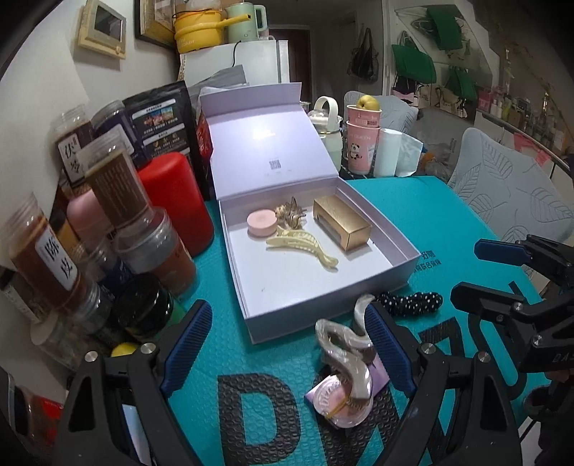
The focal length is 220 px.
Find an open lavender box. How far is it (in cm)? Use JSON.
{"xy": [334, 292], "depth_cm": 20.9}
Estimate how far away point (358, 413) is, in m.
0.143
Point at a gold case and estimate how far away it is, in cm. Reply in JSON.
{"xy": [343, 222], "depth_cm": 31.1}
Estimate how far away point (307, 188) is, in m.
0.381
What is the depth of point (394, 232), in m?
0.277
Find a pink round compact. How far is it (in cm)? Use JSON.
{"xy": [262, 223], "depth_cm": 34.4}
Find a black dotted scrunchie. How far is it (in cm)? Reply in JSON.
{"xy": [413, 303], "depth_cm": 22.3}
